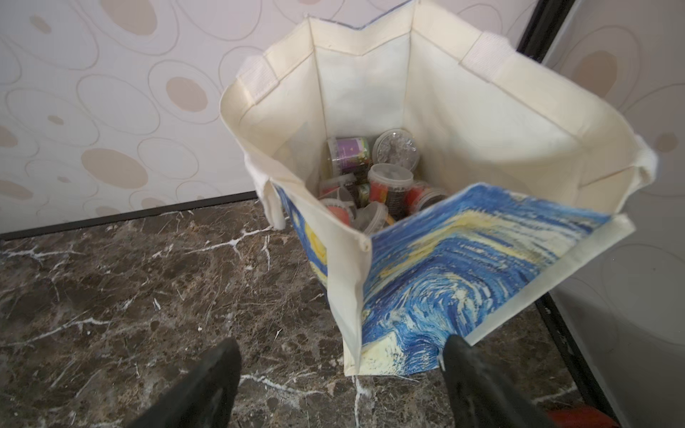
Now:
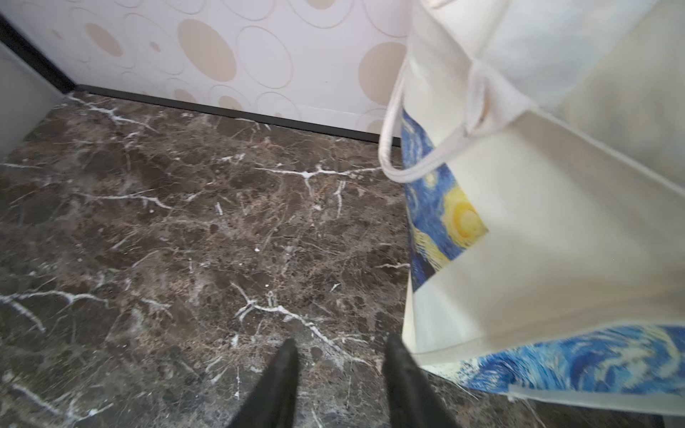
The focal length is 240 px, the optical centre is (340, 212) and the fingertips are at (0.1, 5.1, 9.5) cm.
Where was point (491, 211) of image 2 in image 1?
[320, 234]
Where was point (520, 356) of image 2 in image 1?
[424, 329]
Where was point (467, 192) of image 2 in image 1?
[309, 224]
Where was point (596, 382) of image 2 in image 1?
[465, 326]
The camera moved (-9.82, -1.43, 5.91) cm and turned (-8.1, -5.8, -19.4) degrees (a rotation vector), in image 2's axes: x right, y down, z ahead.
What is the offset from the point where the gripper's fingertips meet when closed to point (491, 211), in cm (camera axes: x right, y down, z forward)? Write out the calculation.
Match in image 1: (320, 234)
Lens distortion: small
With the camera's turn undone = (320, 234) rotated by (8.1, 5.8, 19.4) degrees = (343, 197)
Disparity in x = 343 - 491 = -148 px
Pixels from centre = 343 - 340 = 3 px
Depth = (focal length * move right - pixels from centre * move ahead) / disparity = (240 * (-9.82) - 3 * 5.91) / (-148) = (-2356.8 - 17.73) / (-148) = -2374.53 / (-148) = 16.0 cm
Right of the camera = (x - centre x) * depth / focal length = (491 - 340) * 16.0 / 240 = 10.1 cm
Down from the camera = (y - centre y) * depth / focal length = (211 - 212) * 16.0 / 240 = -0.1 cm
From the fingertips = (right, down, depth) - fingertips = (10.1, -0.1, 16.0) - (0.1, 5.1, 9.5) = (10.0, -5.2, 6.5) cm
Would closing now pinch that exact spot? no
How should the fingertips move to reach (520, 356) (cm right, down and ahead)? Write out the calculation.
Match in image 1: (424, 329)
Lens distortion: small
With the camera's turn undone = (424, 329) rotated by (8.1, 5.8, 19.4) degrees = (408, 317)
Disparity in x = 408 - 520 = -112 px
Pixels from centre = 408 - 340 = 68 px
Depth = (focal length * move right - pixels from centre * move ahead) / disparity = (240 * (-9.82) - 68 * 5.91) / (-112) = (-2356.8 - 401.88) / (-112) = -2758.68 / (-112) = 24.6 cm
Right of the camera: about 18.5 cm
Down from the camera: about 13.9 cm
From the fingertips = (right, down, depth) - fingertips = (18.5, 13.9, 24.6) - (0.1, 5.1, 9.5) = (18.4, 8.8, 15.1) cm
Would closing now pinch that exact spot? no
